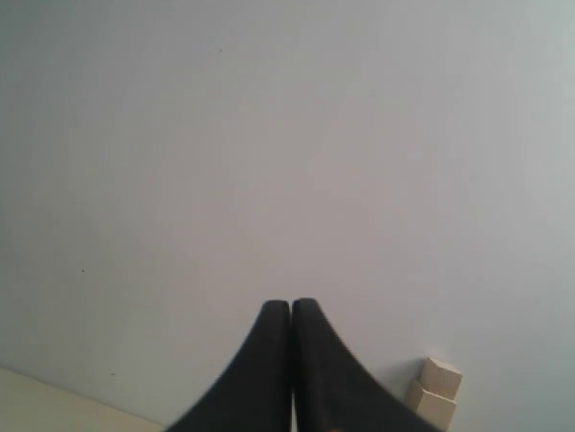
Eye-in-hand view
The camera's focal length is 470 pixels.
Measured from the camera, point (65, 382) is 64.3cm away.
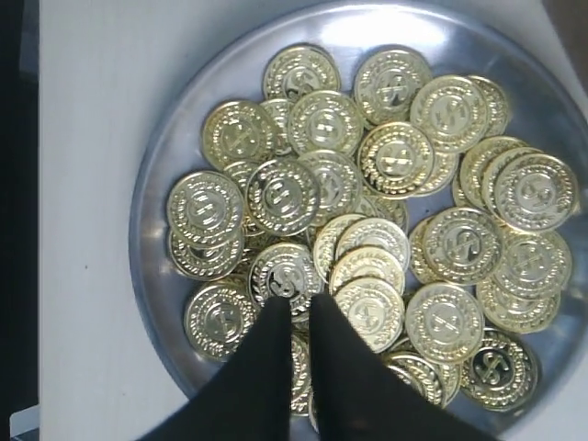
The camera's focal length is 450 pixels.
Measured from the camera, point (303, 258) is 19.9cm away.
